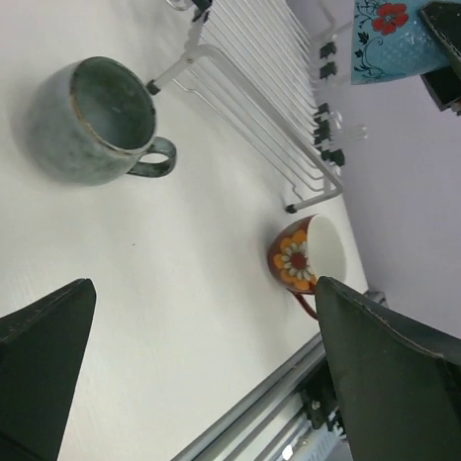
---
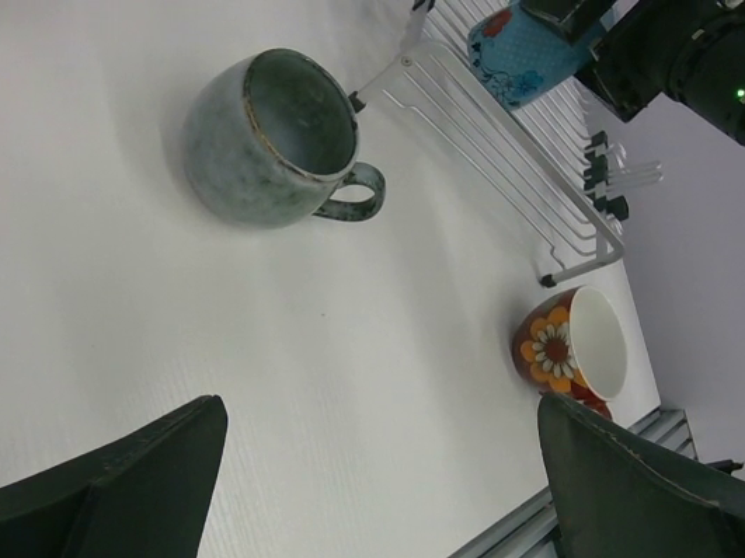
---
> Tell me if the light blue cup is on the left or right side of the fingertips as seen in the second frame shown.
right
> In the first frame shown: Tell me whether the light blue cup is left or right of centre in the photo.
right
